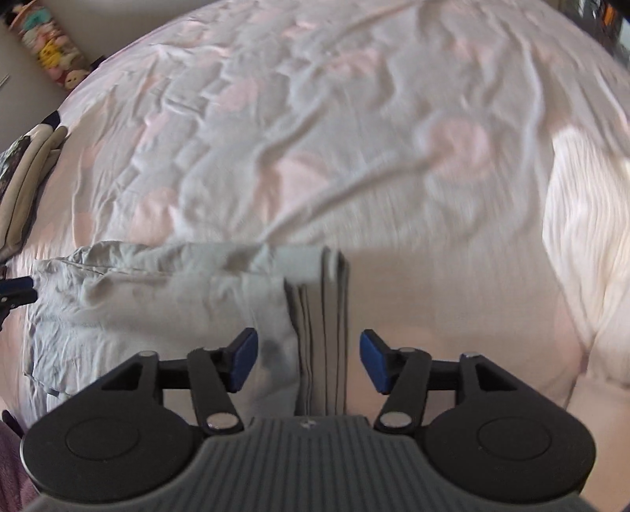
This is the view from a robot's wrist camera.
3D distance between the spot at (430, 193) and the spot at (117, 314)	29.0 cm.
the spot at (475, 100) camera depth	23.2 cm.
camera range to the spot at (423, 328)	17.8 cm.
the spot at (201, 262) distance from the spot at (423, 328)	16.8 cm.
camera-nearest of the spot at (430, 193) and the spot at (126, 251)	The spot at (430, 193).
